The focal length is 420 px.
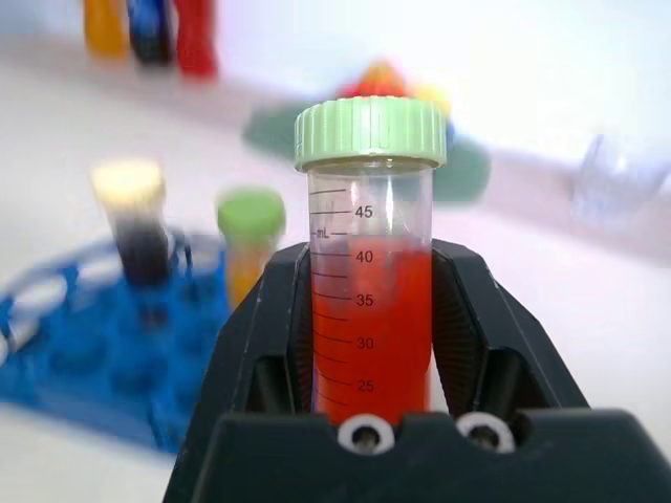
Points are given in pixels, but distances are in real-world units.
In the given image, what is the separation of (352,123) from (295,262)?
3.2cm

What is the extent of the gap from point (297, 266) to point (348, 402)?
32 mm

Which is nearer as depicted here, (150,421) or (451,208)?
(150,421)

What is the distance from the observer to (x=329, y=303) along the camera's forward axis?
0.092m

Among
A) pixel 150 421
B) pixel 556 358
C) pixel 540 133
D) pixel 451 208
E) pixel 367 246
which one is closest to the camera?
pixel 556 358

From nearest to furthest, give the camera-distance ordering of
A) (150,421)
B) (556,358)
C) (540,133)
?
(556,358), (150,421), (540,133)

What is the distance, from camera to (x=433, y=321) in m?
0.096

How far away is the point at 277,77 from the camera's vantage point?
71.0 cm

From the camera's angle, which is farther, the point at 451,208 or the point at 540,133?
the point at 540,133

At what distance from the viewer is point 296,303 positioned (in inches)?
3.13

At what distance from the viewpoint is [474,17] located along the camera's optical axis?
0.552 metres

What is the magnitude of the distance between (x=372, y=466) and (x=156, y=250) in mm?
212

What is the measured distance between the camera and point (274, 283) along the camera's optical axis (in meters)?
0.085

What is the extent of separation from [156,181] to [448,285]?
0.565ft

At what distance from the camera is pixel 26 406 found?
0.741 ft

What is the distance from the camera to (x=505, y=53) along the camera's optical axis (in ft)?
1.841

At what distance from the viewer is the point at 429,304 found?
3.68 inches

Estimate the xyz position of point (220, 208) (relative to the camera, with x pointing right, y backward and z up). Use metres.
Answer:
(-0.054, -0.205, 0.021)

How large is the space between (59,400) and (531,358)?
23.5 centimetres

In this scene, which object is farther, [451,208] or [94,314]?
[451,208]

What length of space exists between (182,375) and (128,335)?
41 millimetres

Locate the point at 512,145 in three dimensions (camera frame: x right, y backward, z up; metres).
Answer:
(0.276, -0.625, 0.161)

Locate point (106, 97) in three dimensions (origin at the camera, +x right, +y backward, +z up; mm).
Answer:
(-329, -607, 226)
